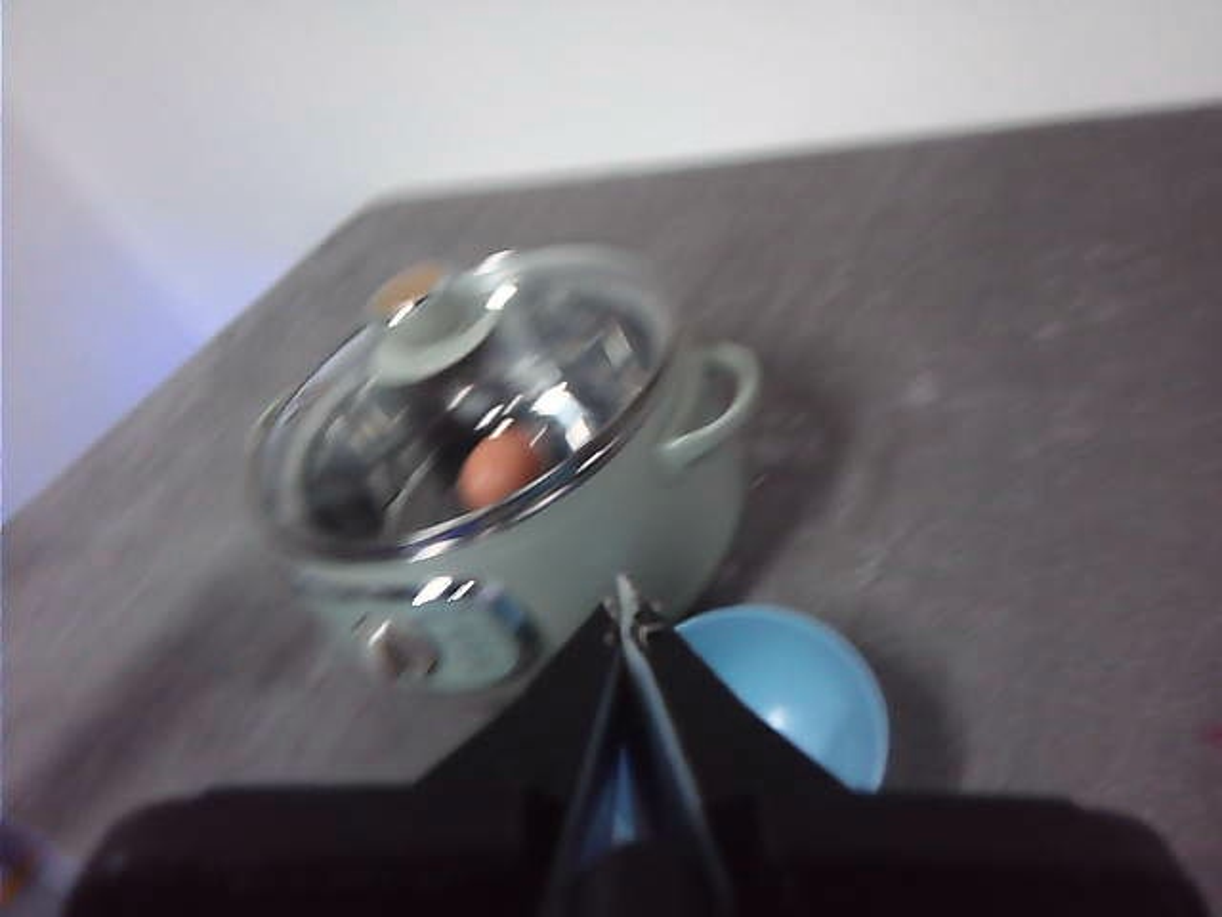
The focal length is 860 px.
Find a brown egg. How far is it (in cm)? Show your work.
Location: (506, 465)
Opposite edges: (459, 491), (531, 445)
Apparent span = sqrt((531 - 459)^2 + (491 - 445)^2) = 85 px
Real span ≈ 4.8 cm
Depth = focal length * real span / apparent span = 860 * 4.8 / 85 = 48.6 cm
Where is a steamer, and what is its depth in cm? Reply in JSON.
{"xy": [575, 518], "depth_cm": 36.9}
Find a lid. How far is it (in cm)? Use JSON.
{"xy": [468, 392], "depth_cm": 53.2}
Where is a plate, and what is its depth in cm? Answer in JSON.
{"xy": [793, 690], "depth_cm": 38.6}
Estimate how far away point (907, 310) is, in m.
0.581
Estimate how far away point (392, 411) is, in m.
0.512
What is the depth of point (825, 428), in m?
0.529
